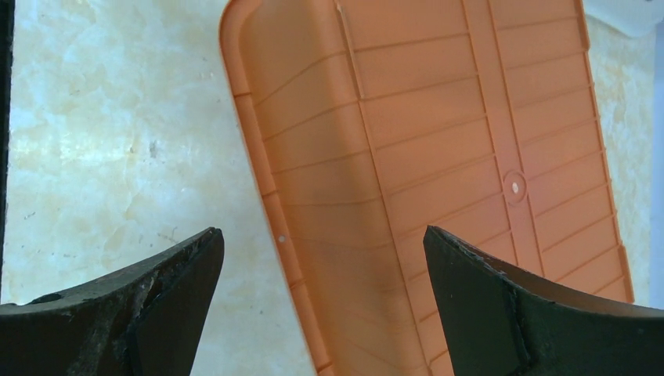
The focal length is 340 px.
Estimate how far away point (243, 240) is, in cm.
25.5
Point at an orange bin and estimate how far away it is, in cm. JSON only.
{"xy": [416, 106], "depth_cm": 19.3}
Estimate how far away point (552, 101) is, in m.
0.238
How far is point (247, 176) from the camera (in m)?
0.256
